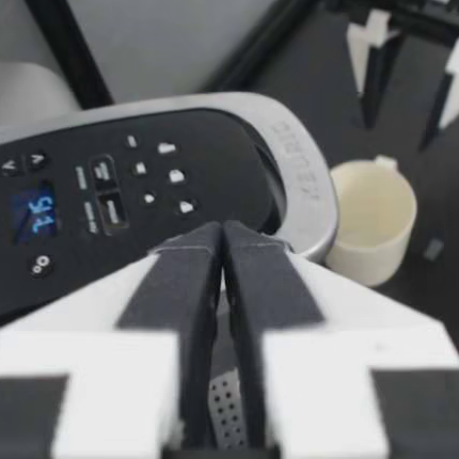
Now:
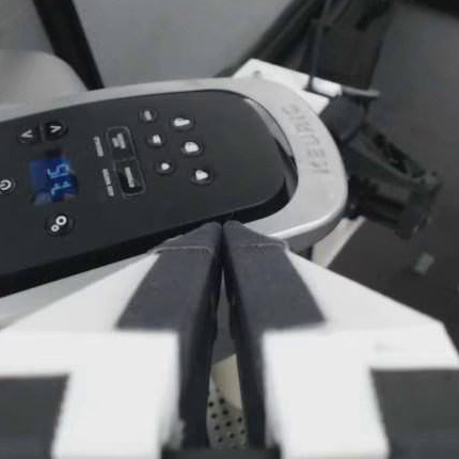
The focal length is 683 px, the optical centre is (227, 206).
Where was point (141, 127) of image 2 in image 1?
[125, 155]
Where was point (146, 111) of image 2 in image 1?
[130, 136]
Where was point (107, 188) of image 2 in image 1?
[89, 224]
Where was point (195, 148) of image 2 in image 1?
[181, 177]
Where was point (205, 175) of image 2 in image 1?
[190, 207]
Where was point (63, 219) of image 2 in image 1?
[45, 259]
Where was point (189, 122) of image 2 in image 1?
[174, 147]
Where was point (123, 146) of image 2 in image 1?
[106, 177]
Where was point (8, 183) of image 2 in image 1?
out of view
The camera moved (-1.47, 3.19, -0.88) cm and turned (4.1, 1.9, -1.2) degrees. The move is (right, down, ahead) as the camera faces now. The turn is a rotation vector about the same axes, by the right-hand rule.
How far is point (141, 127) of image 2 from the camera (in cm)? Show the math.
Match in image 1: (125, 155)
Lens distortion: small
With the camera's turn undone = (125, 155) rotated by (-4.1, -1.9, 1.2) degrees = (103, 201)
Shift in y = 201 - 127 = 74 px
Pixels from centre = 201 - 206 = -5 px
Depth = (focal length * move down - pixels from centre * move ahead) / shift = (683 * 3.19 - (-5) * (-0.88)) / 74 = (2178.77 - 4.4) / 74 = 2174.37 / 74 = 29.4 cm
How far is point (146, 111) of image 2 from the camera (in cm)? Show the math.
Match in image 1: (130, 136)
Lens distortion: small
With the camera's turn undone = (130, 136) rotated by (-4.1, -1.9, 1.2) degrees = (108, 183)
Shift in y = 183 - 111 = 72 px
Pixels from centre = 183 - 206 = -23 px
Depth = (focal length * move down - pixels from centre * move ahead) / shift = (683 * 3.19 - (-23) * (-0.88)) / 72 = (2178.77 - 20.24) / 72 = 2158.53 / 72 = 30.0 cm
